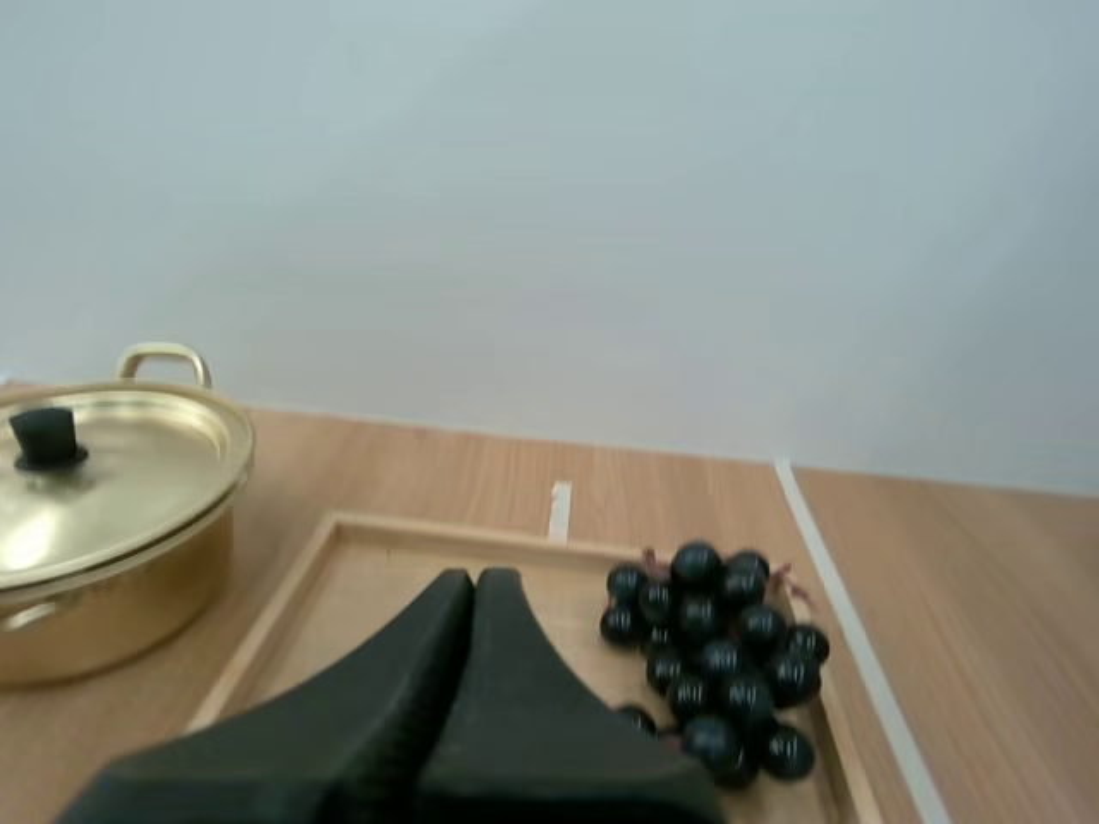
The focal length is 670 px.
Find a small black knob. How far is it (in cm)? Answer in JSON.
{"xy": [43, 430], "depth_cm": 29.1}
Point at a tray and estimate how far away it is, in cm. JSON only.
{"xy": [364, 565], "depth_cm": 36.0}
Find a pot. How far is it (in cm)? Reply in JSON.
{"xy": [124, 472], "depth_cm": 30.5}
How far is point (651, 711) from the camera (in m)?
0.292
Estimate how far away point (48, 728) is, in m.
0.271
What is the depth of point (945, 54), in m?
0.375
